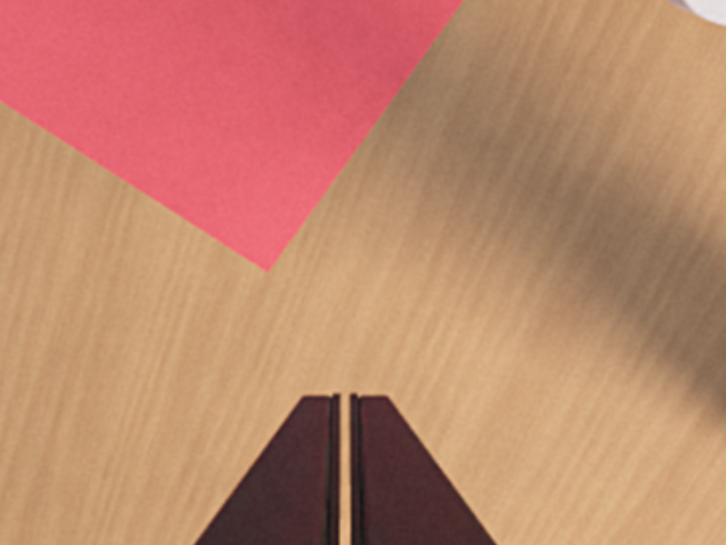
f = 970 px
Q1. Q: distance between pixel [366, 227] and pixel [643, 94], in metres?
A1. Looks like 0.133 m.

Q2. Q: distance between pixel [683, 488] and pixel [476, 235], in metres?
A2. Looks like 0.176 m.

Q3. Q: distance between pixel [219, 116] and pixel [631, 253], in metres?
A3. Looks like 0.197 m.

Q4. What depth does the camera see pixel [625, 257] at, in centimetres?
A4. Roughly 44.6 cm from the viewpoint.

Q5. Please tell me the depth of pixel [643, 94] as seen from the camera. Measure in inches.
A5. Around 16.5 in.

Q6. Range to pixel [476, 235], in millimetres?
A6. 444 mm.

